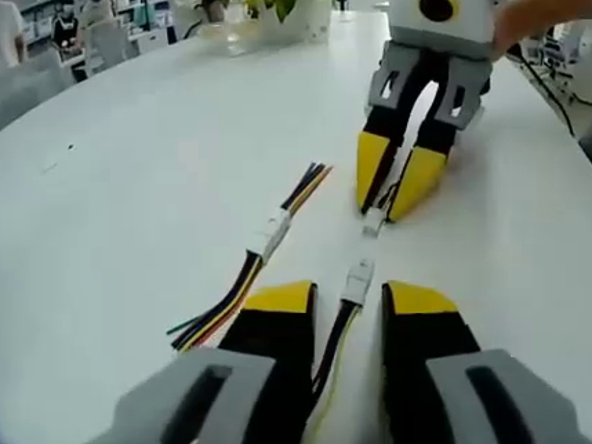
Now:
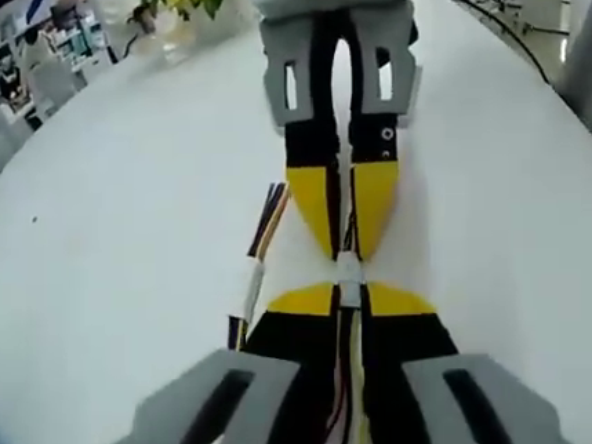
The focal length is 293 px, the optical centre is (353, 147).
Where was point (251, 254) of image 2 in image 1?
[284, 207]
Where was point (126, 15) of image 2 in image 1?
[194, 1]
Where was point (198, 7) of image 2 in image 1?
[270, 8]
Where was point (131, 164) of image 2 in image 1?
[182, 124]
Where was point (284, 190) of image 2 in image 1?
[324, 169]
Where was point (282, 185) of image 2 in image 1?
[322, 166]
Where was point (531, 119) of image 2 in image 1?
[552, 161]
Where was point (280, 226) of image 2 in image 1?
[315, 193]
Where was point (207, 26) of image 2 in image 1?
[274, 28]
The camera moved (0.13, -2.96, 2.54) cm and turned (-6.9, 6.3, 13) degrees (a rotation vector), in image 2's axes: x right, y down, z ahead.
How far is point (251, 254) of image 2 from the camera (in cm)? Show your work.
Same point in image 1: (284, 207)
Lens distortion: too large to triangulate
Depth by eye: about 14.3 cm
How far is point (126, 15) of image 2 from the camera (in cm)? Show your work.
Same point in image 1: (194, 1)
Lens distortion: too large to triangulate
Depth by eye: about 93.2 cm
